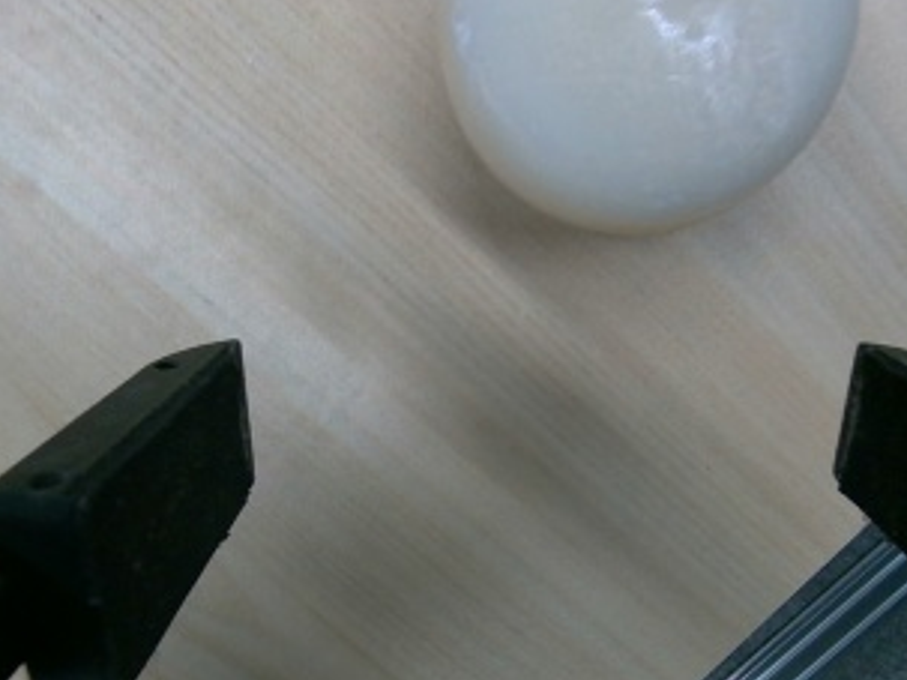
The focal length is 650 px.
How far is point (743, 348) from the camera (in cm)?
14.6
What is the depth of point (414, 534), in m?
0.152
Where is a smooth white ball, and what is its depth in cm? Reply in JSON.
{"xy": [645, 79], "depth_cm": 9.5}
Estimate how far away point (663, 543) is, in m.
0.155
